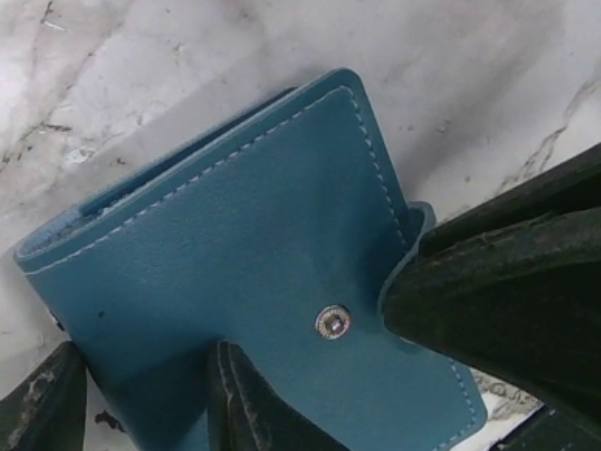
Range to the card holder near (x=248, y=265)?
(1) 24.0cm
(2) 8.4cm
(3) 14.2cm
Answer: (3) 14.2cm
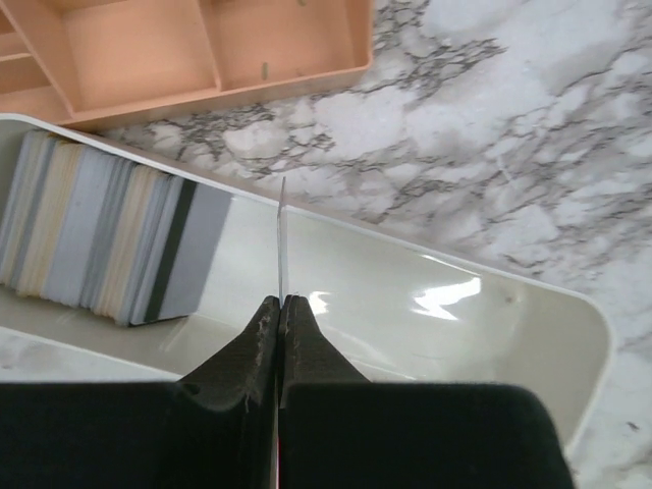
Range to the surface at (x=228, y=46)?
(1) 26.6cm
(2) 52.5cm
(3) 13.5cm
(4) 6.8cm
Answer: (1) 26.6cm
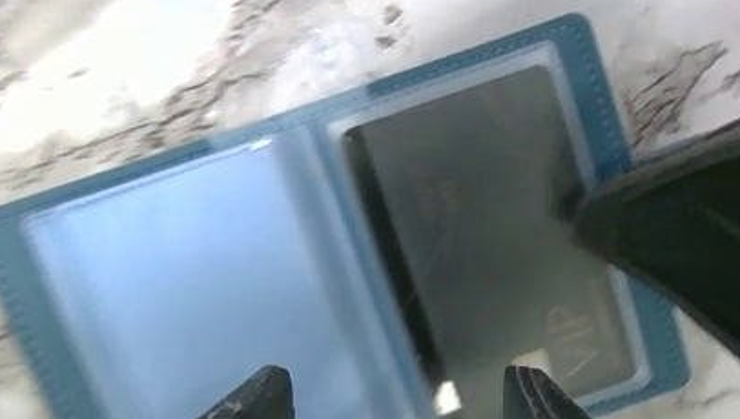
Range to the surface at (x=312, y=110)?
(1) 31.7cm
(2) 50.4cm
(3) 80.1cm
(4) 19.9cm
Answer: (4) 19.9cm
